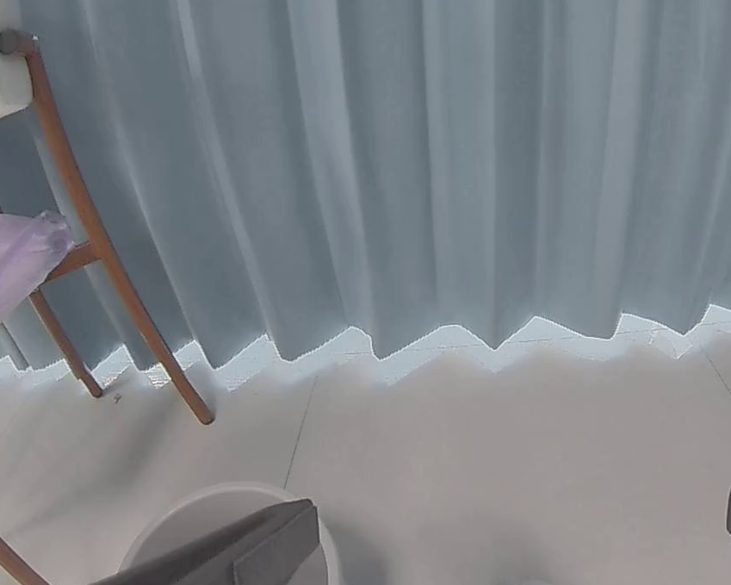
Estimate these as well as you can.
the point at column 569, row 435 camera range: 64.5cm.
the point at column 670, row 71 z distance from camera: 52.9cm.
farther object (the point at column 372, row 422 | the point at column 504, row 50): The point at column 372, row 422.
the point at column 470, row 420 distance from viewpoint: 73.4cm.
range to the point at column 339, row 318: 94.6cm.
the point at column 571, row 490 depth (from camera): 56.7cm.
